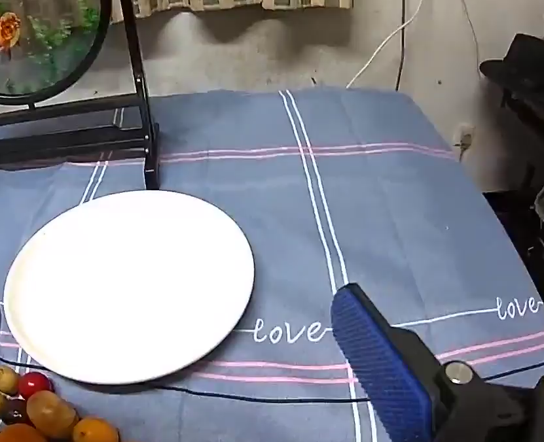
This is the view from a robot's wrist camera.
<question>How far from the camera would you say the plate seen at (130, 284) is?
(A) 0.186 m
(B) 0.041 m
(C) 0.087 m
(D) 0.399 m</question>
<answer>D</answer>
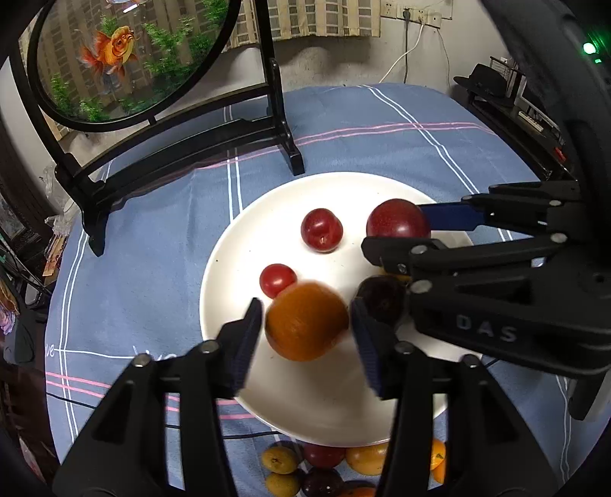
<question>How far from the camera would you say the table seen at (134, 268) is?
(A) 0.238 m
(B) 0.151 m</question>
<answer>A</answer>
